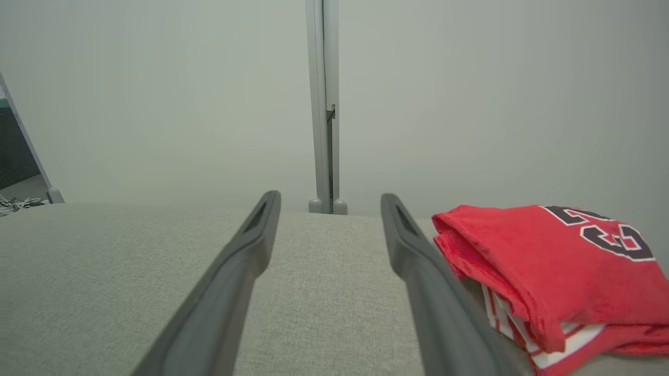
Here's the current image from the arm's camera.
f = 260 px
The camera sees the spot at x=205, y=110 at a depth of 0.677 meters.
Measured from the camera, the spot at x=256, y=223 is 0.089 meters away.
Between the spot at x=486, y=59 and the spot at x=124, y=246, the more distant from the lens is the spot at x=486, y=59.
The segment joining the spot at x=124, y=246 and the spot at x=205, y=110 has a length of 0.437 meters.
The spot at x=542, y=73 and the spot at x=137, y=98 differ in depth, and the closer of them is the spot at x=542, y=73.
